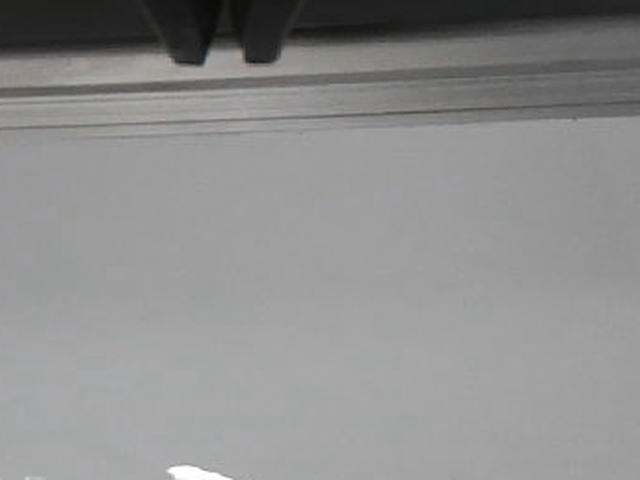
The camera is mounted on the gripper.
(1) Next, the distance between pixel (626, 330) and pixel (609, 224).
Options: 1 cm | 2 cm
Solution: 2 cm
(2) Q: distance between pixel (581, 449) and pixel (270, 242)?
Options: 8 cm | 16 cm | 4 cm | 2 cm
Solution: 8 cm
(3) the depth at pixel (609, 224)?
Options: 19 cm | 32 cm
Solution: 19 cm
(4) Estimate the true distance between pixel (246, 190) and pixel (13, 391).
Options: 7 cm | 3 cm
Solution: 7 cm
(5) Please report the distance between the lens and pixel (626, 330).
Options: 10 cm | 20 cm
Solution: 20 cm
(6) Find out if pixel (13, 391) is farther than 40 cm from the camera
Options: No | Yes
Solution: No
